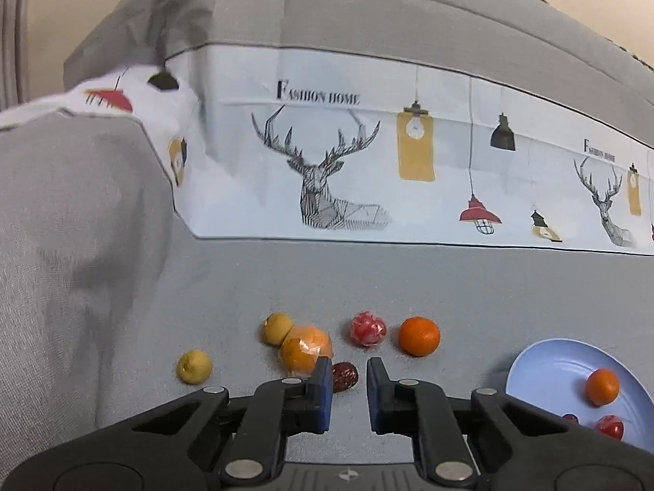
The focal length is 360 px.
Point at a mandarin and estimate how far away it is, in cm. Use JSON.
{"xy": [419, 335], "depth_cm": 30.8}
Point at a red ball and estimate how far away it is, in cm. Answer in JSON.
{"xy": [368, 329], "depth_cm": 30.3}
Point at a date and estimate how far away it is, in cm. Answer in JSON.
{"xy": [344, 375], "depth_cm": 26.6}
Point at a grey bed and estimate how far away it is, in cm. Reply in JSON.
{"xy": [457, 285], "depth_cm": 41.1}
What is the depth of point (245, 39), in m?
0.41
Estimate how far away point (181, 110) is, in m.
0.39
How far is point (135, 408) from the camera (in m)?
0.21
